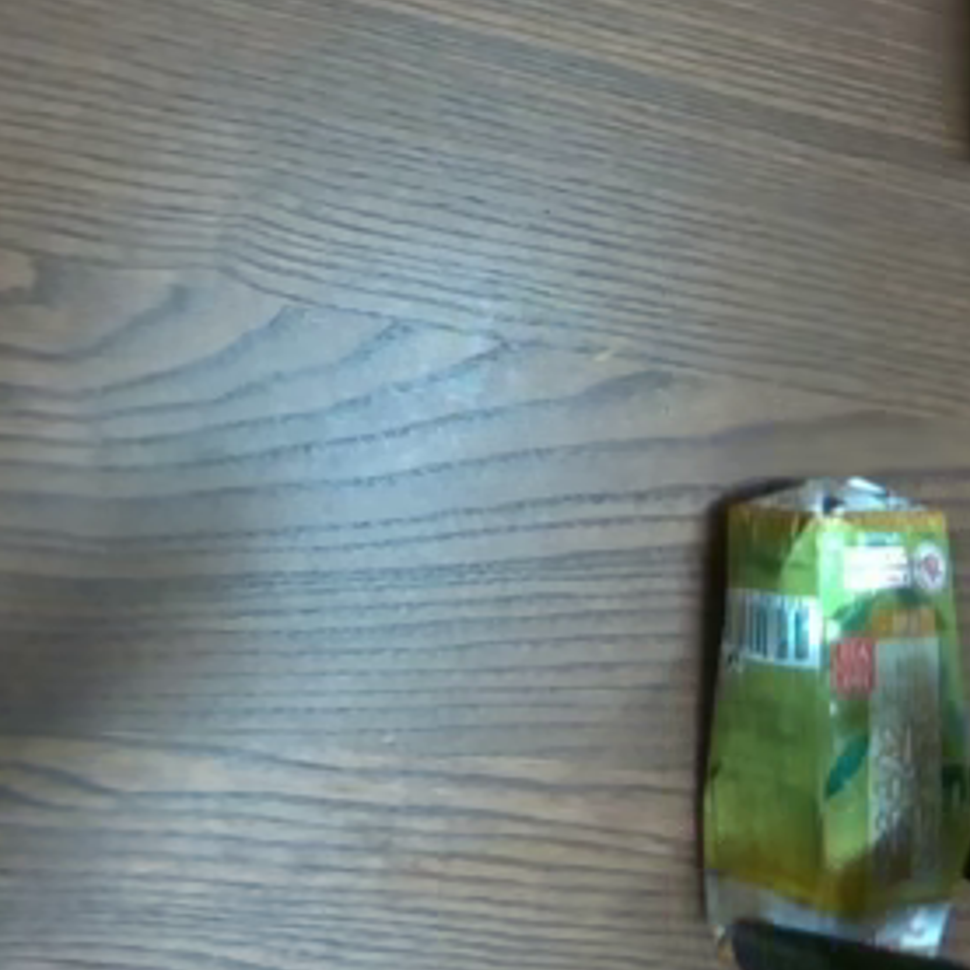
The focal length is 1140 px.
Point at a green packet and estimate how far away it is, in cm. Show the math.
Position in the image: (838, 800)
Edge pixels: (715, 702), (963, 722)
Span in pixels = sqrt((963 - 715)**2 + (722 - 702)**2) = 249 px
Physical span ~ 6.8 cm
Distance = focal length * physical span / span in pixels = 1140 * 6.8 / 249 = 31.1 cm
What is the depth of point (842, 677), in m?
0.31
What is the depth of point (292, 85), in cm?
32.2
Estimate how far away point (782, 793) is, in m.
0.32
